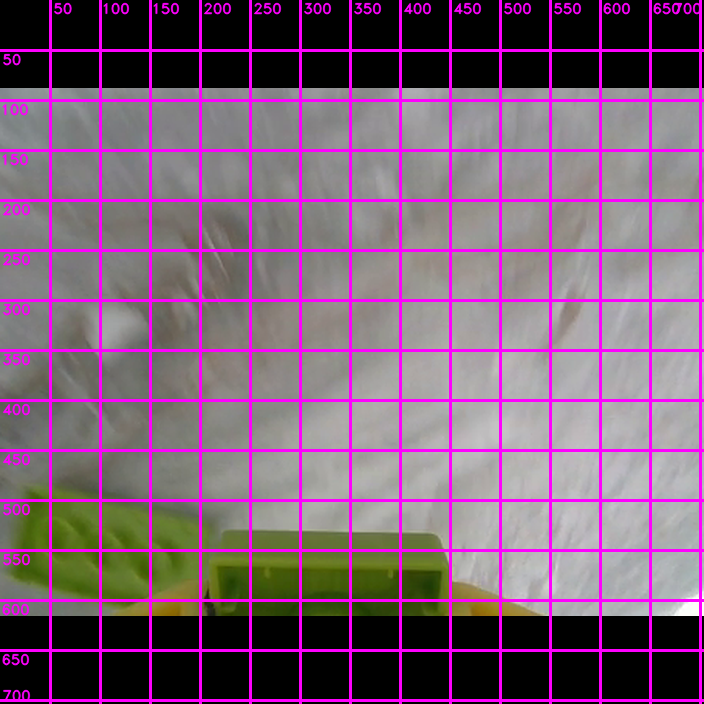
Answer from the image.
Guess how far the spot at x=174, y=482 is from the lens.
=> Depth: 19.8 cm.
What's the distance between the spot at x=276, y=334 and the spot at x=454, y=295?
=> Approximately 5.9 cm.
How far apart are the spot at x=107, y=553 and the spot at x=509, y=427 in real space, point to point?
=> Somewhere around 13.3 cm.
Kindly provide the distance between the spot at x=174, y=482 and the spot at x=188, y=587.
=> Best guess: 11.8 cm.
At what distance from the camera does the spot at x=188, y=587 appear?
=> Its depth is about 8.5 cm.
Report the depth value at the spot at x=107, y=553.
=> The camera is 18.6 cm from the spot at x=107, y=553.
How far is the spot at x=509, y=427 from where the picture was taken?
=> The depth is 18.8 cm.
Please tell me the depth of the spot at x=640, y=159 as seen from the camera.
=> Somewhere near 19.5 cm.
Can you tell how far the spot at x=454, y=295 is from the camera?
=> I'd estimate 19.6 cm.
